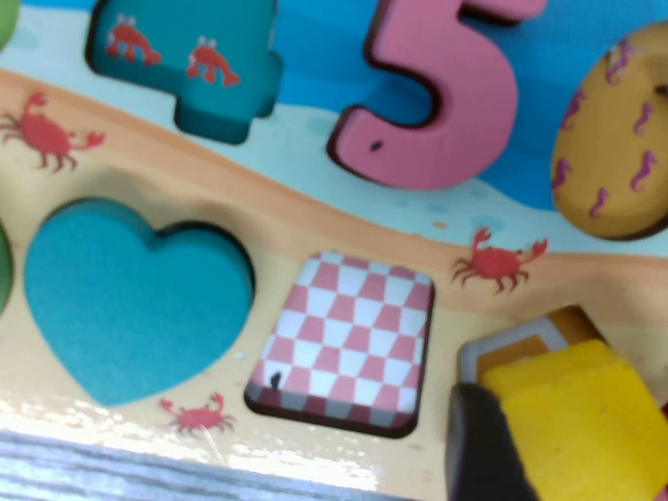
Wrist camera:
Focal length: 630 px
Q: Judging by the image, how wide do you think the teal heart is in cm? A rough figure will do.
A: 3cm
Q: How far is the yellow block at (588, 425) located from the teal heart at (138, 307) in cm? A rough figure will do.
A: 7cm
